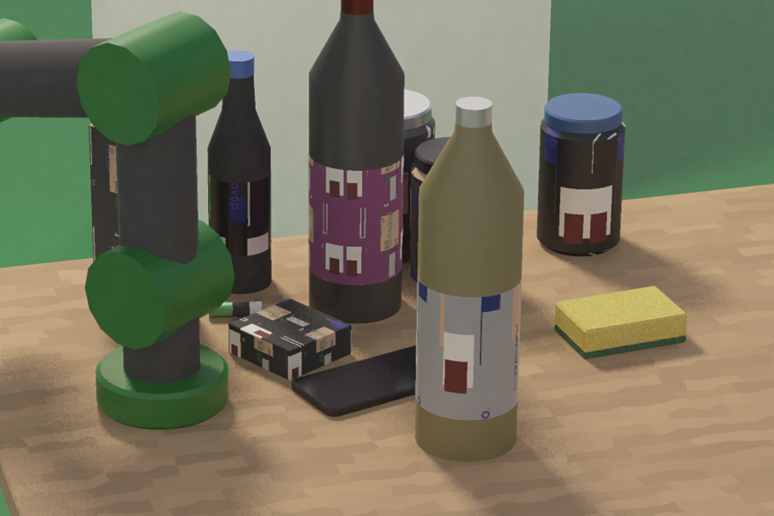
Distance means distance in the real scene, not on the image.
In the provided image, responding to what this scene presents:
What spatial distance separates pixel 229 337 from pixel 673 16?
2930 mm

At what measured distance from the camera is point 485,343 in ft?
8.29

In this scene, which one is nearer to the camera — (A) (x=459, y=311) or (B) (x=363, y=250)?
(A) (x=459, y=311)

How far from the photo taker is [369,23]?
273.0 cm

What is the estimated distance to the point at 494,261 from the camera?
249.9 centimetres

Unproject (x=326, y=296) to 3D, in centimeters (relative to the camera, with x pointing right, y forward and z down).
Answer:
(-5.6, 281.6, 3.6)

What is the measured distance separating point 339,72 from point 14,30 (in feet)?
1.00

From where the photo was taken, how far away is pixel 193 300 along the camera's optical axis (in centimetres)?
259.1

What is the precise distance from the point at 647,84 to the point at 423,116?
238.7 centimetres

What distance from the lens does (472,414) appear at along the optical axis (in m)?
2.55

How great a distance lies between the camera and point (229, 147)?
2818 mm

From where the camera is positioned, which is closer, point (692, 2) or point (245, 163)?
point (245, 163)

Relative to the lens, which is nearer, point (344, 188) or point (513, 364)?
point (513, 364)

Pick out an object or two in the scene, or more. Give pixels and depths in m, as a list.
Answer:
- battery (236, 310): 2.819 m
- bottle (242, 180): 2.826 m

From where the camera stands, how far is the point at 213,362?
8.734 feet

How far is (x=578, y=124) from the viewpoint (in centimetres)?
290.3

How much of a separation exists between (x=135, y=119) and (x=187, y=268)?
15.3cm

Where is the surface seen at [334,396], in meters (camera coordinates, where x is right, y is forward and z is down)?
(-0.047, 2.663, 0.122)
